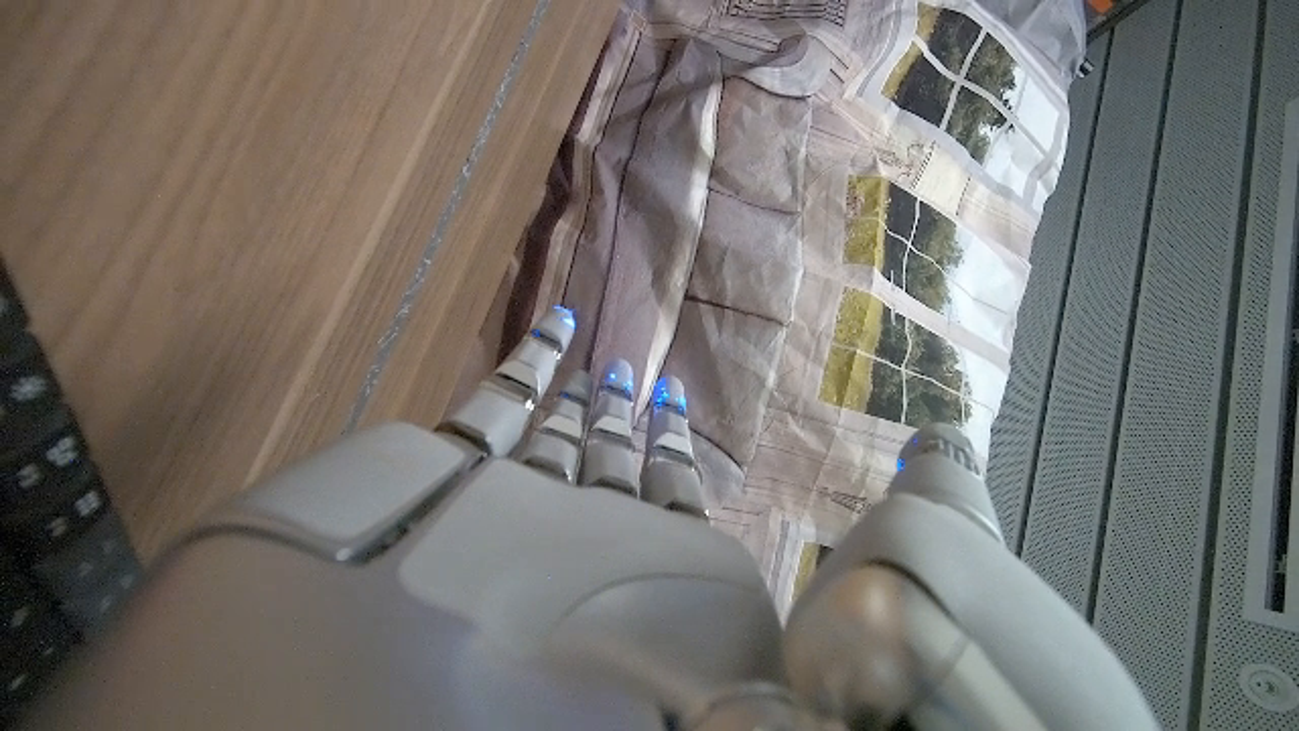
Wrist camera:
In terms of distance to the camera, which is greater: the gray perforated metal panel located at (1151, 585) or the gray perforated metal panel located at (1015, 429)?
the gray perforated metal panel located at (1015, 429)
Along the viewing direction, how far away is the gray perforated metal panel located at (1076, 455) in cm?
124.4 cm
